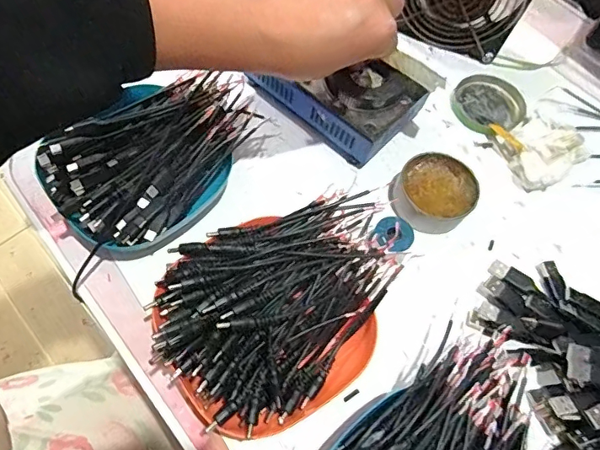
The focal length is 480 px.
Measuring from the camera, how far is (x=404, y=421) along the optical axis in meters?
0.30

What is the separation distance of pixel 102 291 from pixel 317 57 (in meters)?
0.23

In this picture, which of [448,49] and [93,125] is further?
[448,49]

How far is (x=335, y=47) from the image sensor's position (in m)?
0.31

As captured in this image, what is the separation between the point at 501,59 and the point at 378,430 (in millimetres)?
386

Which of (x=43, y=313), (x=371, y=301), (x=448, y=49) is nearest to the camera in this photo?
(x=371, y=301)

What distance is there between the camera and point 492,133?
460mm

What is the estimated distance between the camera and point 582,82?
0.51m

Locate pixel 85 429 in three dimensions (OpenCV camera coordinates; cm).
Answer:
(-18.1, 17.3, 38.9)

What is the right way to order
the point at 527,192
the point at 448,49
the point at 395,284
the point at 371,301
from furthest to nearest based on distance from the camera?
the point at 448,49 > the point at 527,192 > the point at 395,284 > the point at 371,301

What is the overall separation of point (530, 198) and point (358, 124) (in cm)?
16.6

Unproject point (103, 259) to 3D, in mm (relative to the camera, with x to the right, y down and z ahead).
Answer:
(-154, 27, 362)

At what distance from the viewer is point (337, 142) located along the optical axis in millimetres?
424

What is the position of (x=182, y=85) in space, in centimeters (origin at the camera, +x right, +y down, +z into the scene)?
(-9.8, -11.6, 39.0)

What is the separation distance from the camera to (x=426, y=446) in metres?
0.29

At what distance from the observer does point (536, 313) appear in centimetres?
37.5

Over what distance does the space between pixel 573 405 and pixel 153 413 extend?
1.044 ft

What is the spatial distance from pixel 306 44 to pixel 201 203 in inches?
5.86

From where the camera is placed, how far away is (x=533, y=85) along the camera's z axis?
49.2 centimetres

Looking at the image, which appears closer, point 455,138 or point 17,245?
point 455,138

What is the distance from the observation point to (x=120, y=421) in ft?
1.30

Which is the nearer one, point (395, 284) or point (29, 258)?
point (395, 284)

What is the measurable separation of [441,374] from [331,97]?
0.758 feet
